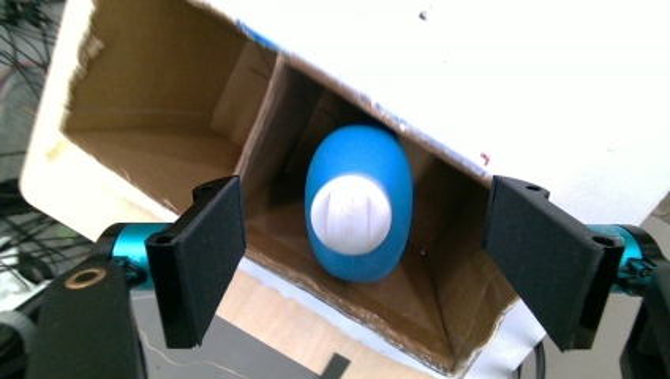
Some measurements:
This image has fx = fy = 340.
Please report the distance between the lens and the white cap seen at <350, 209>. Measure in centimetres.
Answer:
approx. 13.2 centimetres
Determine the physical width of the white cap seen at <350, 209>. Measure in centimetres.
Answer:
approx. 3.2 centimetres
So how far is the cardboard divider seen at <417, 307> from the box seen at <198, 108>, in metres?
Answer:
approx. 0.242 metres
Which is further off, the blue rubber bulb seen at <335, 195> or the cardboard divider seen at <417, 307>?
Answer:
the cardboard divider
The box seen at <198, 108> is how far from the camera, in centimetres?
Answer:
approx. 30.2 centimetres
